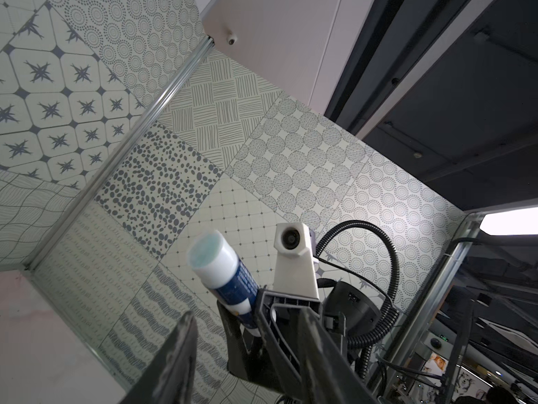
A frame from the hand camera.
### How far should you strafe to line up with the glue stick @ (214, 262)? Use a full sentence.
Compared with the fingertips, the glue stick sits off to the side by 0.7 inches to the left.

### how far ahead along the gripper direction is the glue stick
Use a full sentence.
For the fingertips to be even with the glue stick, the arm must advance 1.2 inches.

